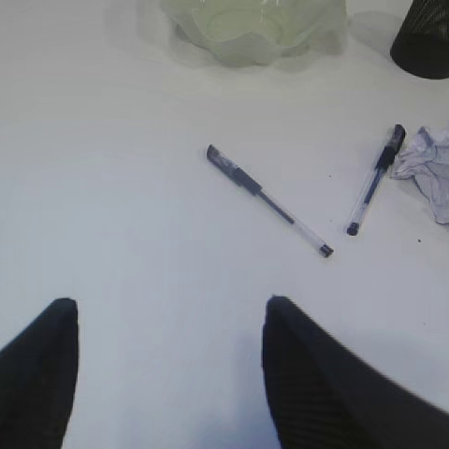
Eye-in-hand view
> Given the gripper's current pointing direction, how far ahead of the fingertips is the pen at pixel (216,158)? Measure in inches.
13.0 in
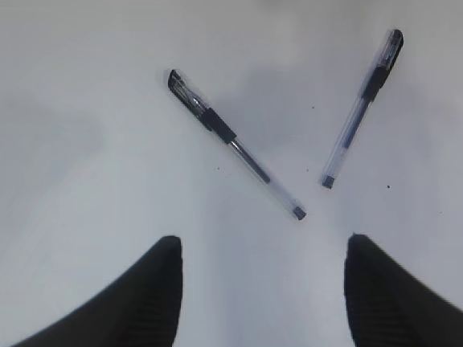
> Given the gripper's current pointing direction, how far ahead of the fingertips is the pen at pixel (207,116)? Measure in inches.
7.5 in
